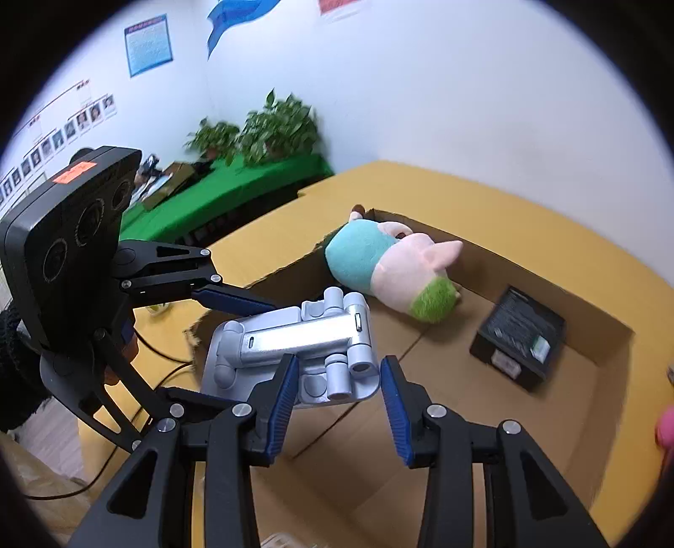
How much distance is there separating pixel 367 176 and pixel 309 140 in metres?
0.472

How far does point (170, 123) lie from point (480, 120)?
7.383ft

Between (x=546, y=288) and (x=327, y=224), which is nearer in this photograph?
(x=546, y=288)

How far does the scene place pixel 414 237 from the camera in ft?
1.039

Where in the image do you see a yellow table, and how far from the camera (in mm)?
(463, 189), 663 mm

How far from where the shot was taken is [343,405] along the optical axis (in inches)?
10.62

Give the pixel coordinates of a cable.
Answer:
[168,358]

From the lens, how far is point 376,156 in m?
0.946

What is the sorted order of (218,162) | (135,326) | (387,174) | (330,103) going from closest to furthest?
(135,326), (387,174), (330,103), (218,162)

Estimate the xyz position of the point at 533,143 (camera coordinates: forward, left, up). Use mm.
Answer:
(474, -540, 410)

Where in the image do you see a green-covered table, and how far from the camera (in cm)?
(227,185), 103.6 cm

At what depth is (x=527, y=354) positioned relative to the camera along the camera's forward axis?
0.728 feet

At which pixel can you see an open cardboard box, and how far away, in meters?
(528,279), 0.268 meters

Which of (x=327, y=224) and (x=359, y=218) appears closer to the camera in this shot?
(x=359, y=218)

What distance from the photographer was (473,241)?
471 mm

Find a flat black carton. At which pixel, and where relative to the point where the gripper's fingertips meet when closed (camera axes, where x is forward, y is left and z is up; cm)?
[520,337], offset (10.8, -20.6, -1.6)

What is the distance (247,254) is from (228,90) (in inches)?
69.60

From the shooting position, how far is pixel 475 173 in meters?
0.685

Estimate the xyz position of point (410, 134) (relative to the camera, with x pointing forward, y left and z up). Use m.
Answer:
(0.774, -0.255, 0.557)

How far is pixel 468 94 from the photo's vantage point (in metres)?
0.524

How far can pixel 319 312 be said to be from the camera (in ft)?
0.519

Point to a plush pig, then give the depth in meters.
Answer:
[392, 273], 0.303 meters

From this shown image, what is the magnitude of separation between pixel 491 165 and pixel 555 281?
46.1 cm
